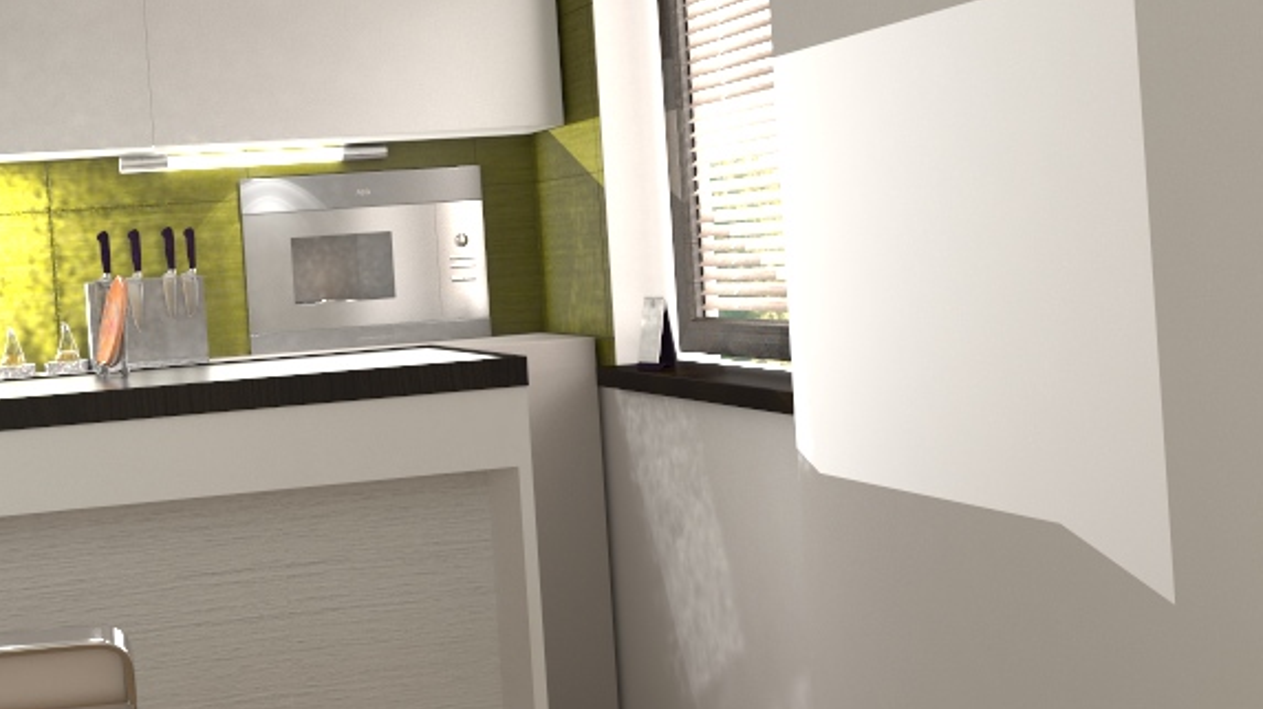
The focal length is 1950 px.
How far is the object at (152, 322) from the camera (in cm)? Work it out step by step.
Endpoints: (88, 320), (207, 321)
True size: about 30.6 cm
Apparent size = sqrt((207 - 88)^2 + (321 - 320)^2) = 119 px
Depth = focal length * true size / apparent size = 1950 * 30.6 / 119 = 501.4 cm
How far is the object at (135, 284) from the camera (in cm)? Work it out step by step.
Endpoints: (133, 228), (137, 328)
True size: about 25.5 cm
Apparent size = sqrt((137 - 133)^2 + (328 - 228)^2) = 100 px
Depth = focal length * true size / apparent size = 1950 * 25.5 / 100 = 497.2 cm
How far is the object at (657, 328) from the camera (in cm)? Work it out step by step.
Endpoints: (661, 296), (656, 367)
True size: about 17.0 cm
Apparent size = sqrt((661 - 656)^2 + (367 - 296)^2) = 71 px
Depth = focal length * true size / apparent size = 1950 * 17.0 / 71 = 466.9 cm
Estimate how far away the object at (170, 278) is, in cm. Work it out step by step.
Endpoints: (165, 228), (173, 316)
True size: about 22.7 cm
Apparent size = sqrt((173 - 165)^2 + (316 - 228)^2) = 88 px
Depth = focal length * true size / apparent size = 1950 * 22.7 / 88 = 503.0 cm
